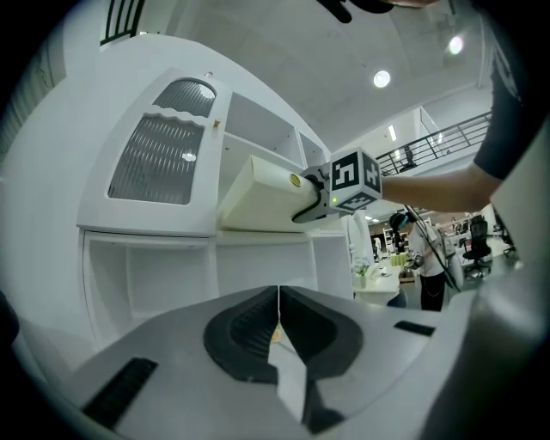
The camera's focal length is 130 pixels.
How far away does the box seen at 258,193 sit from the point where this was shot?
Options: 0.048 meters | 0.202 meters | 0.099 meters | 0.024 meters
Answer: 0.202 meters
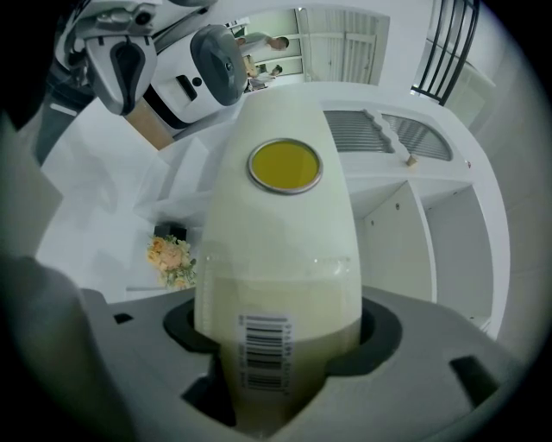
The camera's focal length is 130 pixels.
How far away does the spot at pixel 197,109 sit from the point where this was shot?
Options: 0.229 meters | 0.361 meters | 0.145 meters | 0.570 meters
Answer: 0.570 meters
